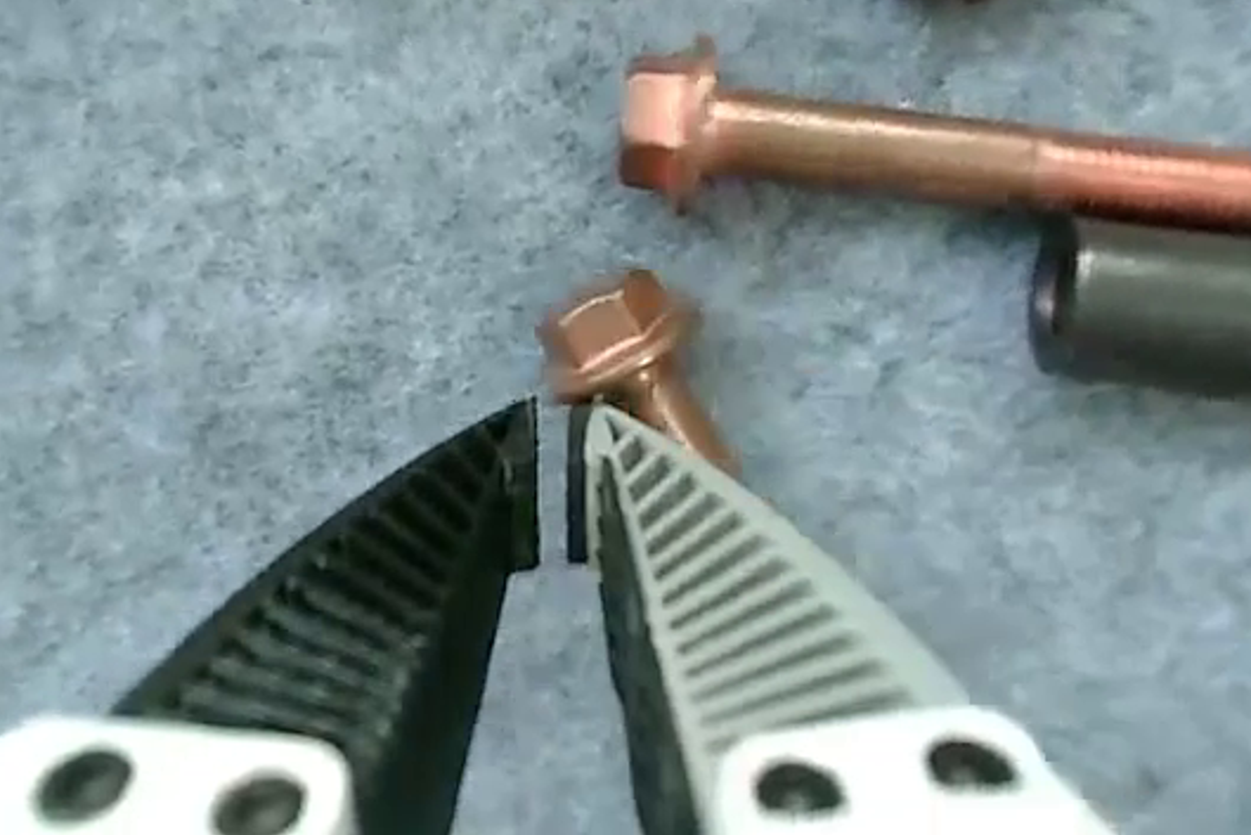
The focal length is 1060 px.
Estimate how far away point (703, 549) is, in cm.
9.7
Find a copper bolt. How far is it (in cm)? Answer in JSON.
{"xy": [608, 346], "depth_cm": 11.8}
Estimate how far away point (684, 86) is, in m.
0.109
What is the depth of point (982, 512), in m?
0.122
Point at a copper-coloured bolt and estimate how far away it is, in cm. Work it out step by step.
Position in the image: (689, 133)
Opposite edges: (622, 119), (1212, 147)
Size in pixels = sqrt((1212 - 622)^2 + (147 - 119)^2) = 591 px
Physical size ≈ 6.1 cm
Depth = focal length * physical size / size in pixels = 1060 * 6.1 / 591 = 10.9 cm
